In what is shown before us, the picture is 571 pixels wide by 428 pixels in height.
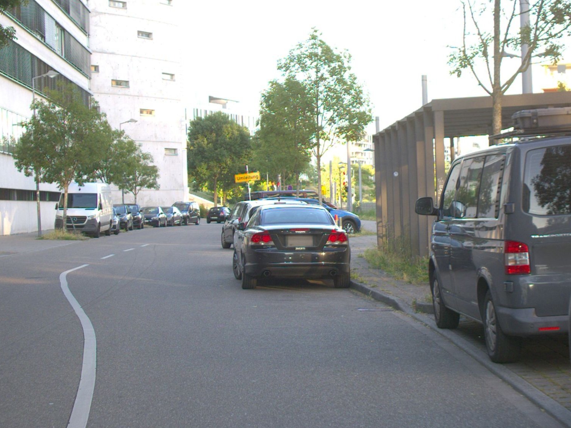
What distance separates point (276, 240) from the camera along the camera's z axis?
2085cm

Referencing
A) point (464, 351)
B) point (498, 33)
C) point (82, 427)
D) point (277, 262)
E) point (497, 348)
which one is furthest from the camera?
point (277, 262)

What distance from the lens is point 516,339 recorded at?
10.9 meters

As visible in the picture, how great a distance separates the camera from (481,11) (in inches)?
646

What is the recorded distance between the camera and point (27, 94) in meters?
67.9

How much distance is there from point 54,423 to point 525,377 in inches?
159

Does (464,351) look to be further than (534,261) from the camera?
Yes

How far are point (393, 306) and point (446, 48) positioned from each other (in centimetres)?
360

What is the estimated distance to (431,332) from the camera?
1447 cm

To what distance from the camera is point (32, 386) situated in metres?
10.4

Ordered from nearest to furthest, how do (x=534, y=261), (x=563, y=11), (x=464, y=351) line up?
(x=534, y=261) < (x=464, y=351) < (x=563, y=11)

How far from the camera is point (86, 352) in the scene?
42.0ft

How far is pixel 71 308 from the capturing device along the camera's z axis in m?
18.0

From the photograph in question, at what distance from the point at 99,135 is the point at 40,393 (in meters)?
45.9

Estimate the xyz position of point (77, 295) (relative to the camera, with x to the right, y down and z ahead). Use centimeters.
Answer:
(-324, 126, 2027)

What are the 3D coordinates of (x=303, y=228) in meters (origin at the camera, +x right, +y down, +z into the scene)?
(0.29, 0.23, 20.97)

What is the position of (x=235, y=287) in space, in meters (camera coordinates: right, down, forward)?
(-0.85, 1.24, 22.10)

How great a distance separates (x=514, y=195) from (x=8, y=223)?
175ft

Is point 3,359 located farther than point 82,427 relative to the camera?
Yes

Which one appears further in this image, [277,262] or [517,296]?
[277,262]

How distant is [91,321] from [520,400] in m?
7.65

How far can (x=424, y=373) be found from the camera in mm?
11167

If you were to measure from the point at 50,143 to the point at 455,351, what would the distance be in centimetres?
4461
